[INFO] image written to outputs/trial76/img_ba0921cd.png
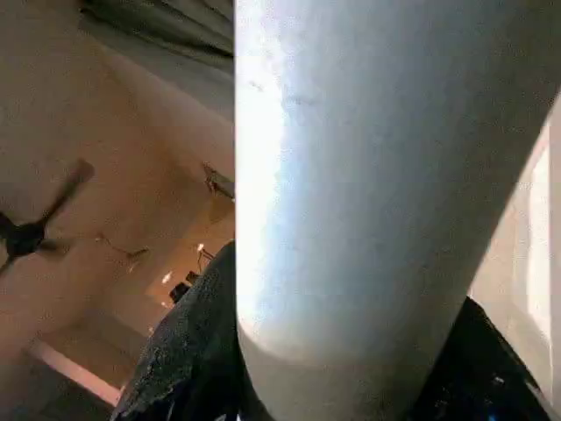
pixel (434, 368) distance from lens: 0.07 metres
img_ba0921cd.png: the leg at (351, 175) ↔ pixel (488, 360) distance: 0.04 metres
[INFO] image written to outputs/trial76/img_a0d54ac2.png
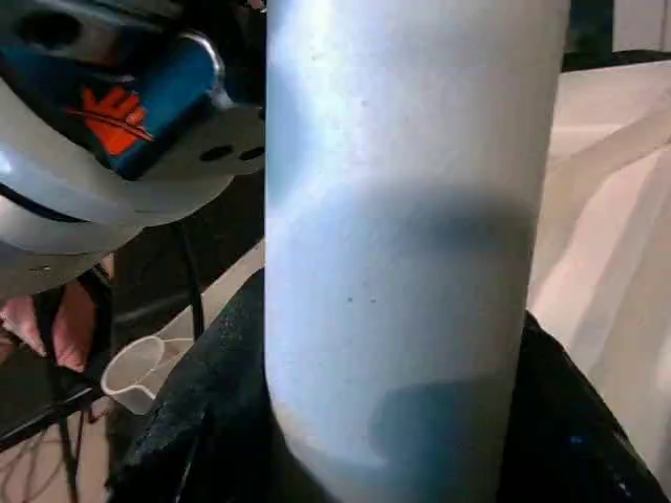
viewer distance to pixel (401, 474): 0.06 metres
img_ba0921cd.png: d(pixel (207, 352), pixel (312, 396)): 0.02 metres
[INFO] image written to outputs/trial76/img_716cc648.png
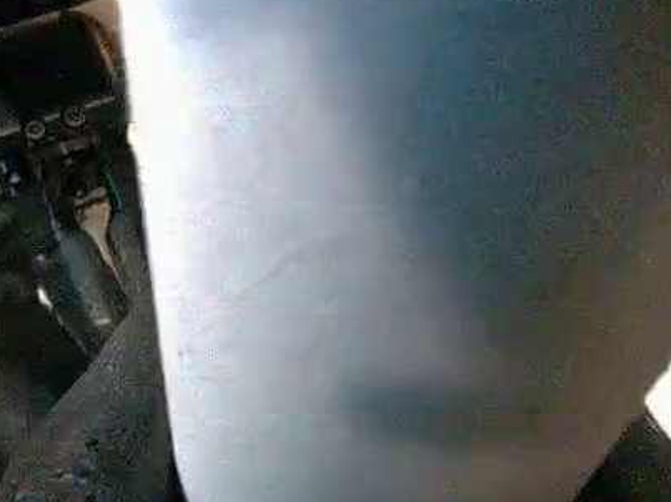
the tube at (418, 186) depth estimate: 0.04 metres
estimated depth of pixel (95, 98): 0.19 metres
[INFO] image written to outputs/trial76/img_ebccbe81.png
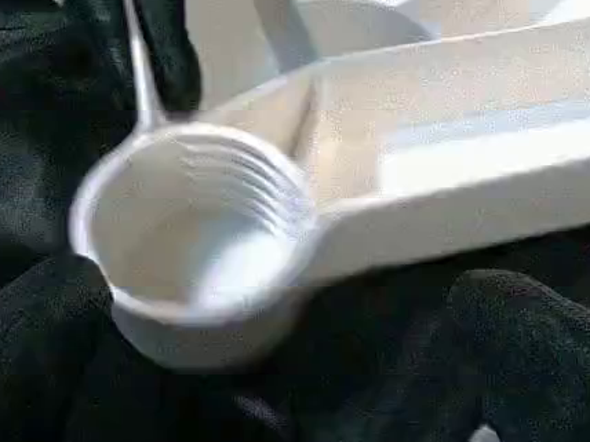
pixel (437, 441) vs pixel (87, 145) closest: pixel (437, 441)
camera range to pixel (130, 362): 0.16 metres
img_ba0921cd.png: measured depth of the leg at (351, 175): 0.05 metres
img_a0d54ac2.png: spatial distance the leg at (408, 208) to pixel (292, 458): 0.05 metres
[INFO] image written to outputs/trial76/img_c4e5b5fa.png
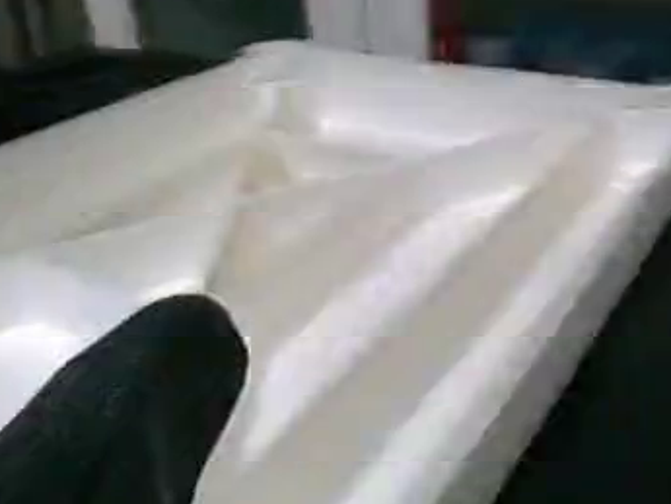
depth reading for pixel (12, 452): 0.07 metres
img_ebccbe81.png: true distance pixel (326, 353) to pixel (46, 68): 0.17 metres
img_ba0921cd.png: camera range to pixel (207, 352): 0.06 metres
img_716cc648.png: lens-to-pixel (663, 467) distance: 0.07 metres
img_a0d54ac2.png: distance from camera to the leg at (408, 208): 0.06 metres
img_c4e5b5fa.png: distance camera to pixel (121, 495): 0.07 metres
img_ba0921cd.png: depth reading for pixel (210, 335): 0.06 metres
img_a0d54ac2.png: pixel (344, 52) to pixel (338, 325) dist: 0.04 metres
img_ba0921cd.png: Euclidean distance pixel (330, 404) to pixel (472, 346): 0.03 metres
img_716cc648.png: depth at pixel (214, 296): 0.05 metres
